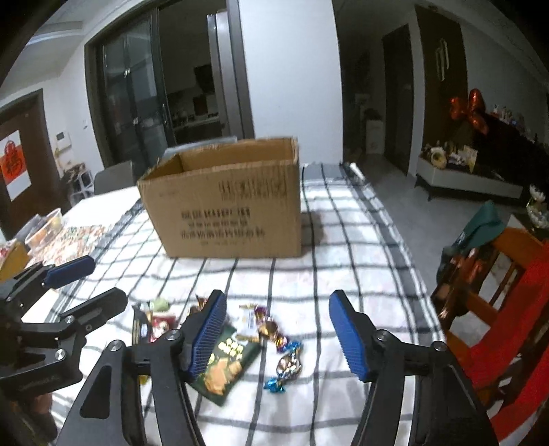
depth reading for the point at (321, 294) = 260 millimetres
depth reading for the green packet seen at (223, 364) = 184 millimetres
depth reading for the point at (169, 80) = 2598 millimetres
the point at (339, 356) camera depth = 190 millimetres
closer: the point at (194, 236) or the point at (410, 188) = the point at (194, 236)
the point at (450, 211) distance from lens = 1625 millimetres
